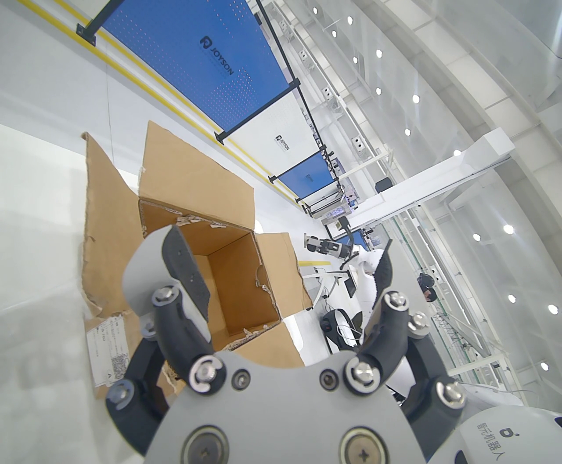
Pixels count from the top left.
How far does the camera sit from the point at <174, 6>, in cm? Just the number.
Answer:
135.0
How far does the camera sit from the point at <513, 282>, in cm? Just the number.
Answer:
555.0
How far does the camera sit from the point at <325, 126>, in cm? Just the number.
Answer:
678.8
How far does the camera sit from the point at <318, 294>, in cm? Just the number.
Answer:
313.5
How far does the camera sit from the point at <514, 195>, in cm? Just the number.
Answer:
505.6
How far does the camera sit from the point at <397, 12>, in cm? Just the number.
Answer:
562.0
